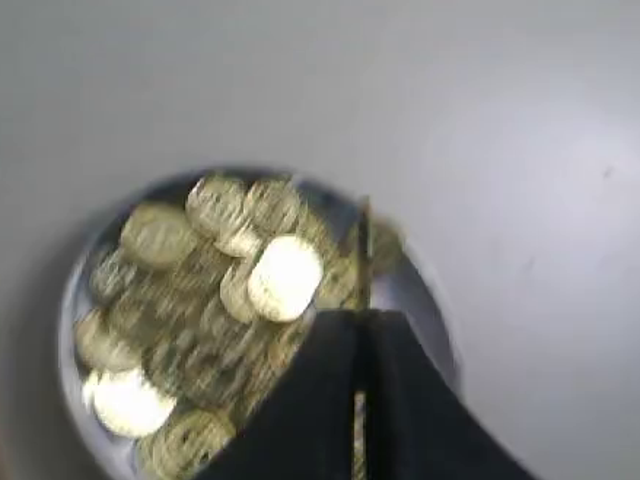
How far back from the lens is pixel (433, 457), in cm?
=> The depth is 7.7 cm.
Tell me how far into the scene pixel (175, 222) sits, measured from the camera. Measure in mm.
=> Looks like 368 mm.
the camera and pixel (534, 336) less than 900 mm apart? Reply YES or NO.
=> YES
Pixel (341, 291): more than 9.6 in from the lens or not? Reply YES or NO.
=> YES
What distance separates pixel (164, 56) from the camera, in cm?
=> I'd say 43.2 cm.
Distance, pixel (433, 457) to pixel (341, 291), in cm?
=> Around 32.0 cm.
